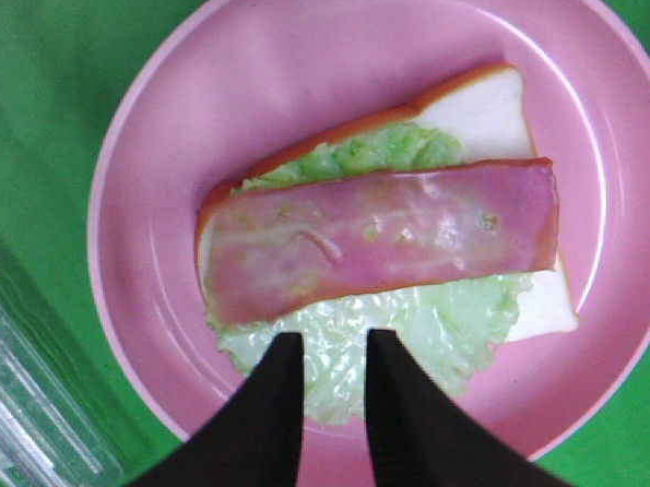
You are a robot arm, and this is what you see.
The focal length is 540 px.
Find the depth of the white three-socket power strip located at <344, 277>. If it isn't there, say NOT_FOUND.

NOT_FOUND

What is the distance between the camera and the spot at pixel <195, 341>?

20.9 centimetres

Do you see a bacon strip anywhere? Return a boolean.

true

Does this frame include the plate? Return a boolean.

true

how far is it the spot at pixel <365, 449> to the spot at pixel <172, 367>

8.8 centimetres

